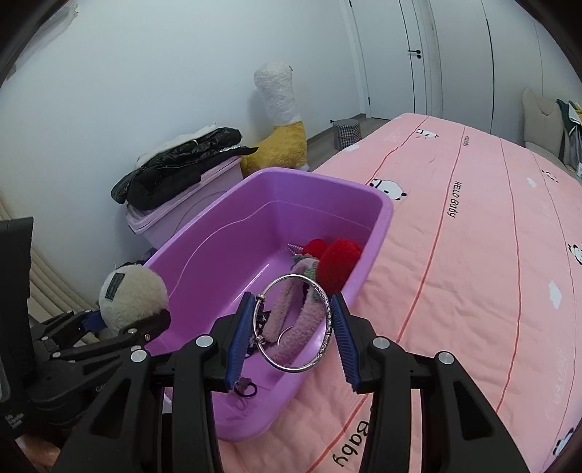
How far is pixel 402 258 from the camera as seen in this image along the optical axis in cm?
42.2

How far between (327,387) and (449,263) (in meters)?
0.34

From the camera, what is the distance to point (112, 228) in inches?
43.85

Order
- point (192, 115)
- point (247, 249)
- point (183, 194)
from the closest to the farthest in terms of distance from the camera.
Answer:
point (247, 249), point (183, 194), point (192, 115)

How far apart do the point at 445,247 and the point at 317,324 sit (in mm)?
365

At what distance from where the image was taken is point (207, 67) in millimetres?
1103

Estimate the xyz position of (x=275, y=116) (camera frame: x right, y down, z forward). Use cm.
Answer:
(-12.3, -97.0, 143.4)

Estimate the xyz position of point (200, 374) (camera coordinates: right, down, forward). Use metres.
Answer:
(-0.028, 0.039, 0.057)

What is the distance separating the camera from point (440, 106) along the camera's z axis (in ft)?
4.66

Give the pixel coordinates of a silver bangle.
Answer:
[325, 309]

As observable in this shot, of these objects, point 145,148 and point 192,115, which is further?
point 192,115

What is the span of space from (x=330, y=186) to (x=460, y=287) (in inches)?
12.63

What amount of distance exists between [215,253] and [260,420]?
28.2 centimetres

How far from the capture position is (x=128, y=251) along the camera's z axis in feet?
4.16

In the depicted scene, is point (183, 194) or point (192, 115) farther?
point (192, 115)

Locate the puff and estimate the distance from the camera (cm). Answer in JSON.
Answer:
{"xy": [132, 298], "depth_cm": 13.4}

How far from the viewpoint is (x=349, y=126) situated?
5.612ft

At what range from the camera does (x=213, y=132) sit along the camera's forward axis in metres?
1.06

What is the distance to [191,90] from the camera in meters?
1.12
